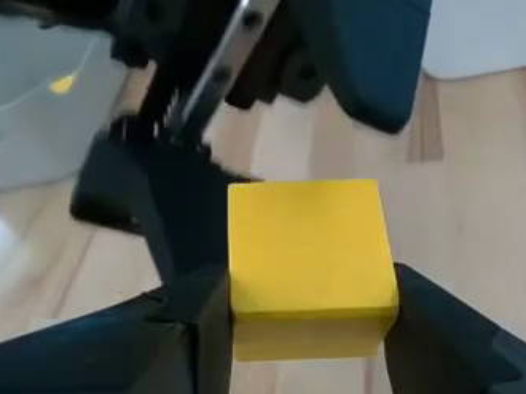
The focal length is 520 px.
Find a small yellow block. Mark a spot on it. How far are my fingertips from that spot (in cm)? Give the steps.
Where the fingertips would meet: pixel (303, 293), depth: about 11.0 cm
Small yellow block: pixel (311, 275), depth: about 9.6 cm
Forward = object depth - fingertip depth = 9.6 - 11.0 = -1.4 cm
Right of the fingertips: about 0.0 cm
Down from the fingertips: about -0.6 cm
Distance = sqrt(forward^2 + right^2 + down^2) = sqrt((-1.4)^2 + 0.0^2 + (-0.6)^2) = 1.5 cm
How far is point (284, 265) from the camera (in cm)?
9.7
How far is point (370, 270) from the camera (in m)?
0.096
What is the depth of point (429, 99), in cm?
36.0
